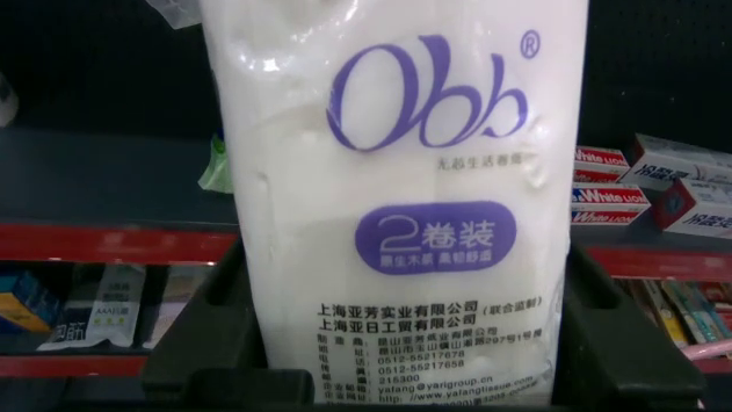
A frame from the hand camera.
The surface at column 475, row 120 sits 2.4 inches from the camera.
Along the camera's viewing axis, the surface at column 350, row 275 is 2.7 inches out.
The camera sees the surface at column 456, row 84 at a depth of 2.4 inches.
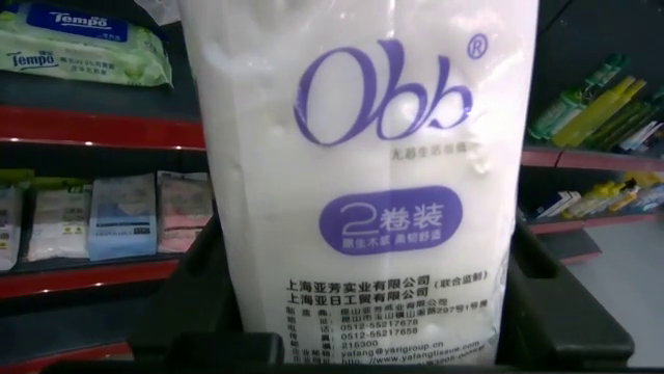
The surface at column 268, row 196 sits 2.5 inches from the camera.
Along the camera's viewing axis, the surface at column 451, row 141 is 2.4 inches out.
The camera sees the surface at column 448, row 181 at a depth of 2.5 inches.
